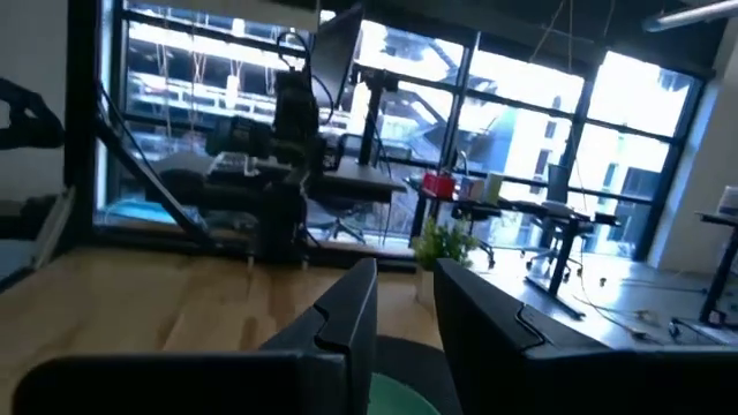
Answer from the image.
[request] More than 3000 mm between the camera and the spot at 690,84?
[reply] yes
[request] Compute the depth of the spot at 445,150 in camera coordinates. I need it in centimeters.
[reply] ~357.4 cm
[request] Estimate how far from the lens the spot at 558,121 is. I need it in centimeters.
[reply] ~377.4 cm
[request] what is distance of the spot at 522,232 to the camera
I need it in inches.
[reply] ~145.9 in
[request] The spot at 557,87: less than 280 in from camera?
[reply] yes
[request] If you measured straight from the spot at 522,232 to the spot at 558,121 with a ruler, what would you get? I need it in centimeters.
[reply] ~118.7 cm
